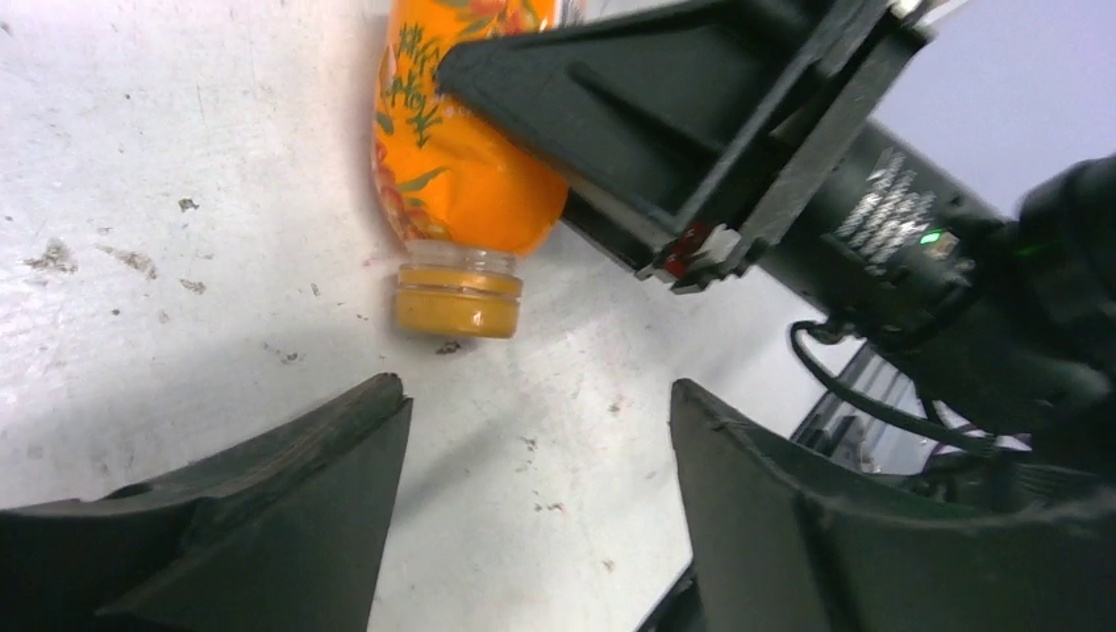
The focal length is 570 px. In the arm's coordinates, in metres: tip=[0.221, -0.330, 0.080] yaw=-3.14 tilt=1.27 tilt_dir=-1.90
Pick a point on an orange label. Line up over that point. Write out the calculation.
Orange label: at (470, 194)
Going straight down, the gripper lands at: (403, 404)
Gap right in the image ≈ -0.012 m (measured in the arm's xy plane; from this camera angle, the point appears right of the landing spot)
Gap up in the image ≈ 0.056 m
Image right, in the arm's axes = (cos(yaw), sin(yaw)) = (cos(-3.14), sin(-3.14)) = (-1.000, -0.002)
Image up, in the arm's axes = (-sin(yaw), cos(yaw)) = (0.002, -1.000)
Move = gap right × image right + gap up × image up = -0.012 × (-1.000, -0.002) + 0.056 × (0.002, -1.000) = (0.012, -0.056) m
New position = tip + move = (0.221, -0.330) + (0.012, -0.056) = (0.233, -0.386) m
Distance to move = √(0.012² + (-0.056)²) = 0.057 m
Lined up to begin with (within 0.02 m)? 0.057 ≥ 0.02, so no
